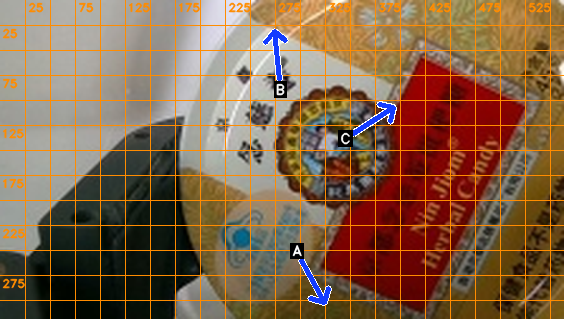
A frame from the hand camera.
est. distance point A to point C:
3 centimetres.
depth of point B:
8 centimetres.
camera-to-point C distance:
8 centimetres.
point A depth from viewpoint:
9 centimetres.
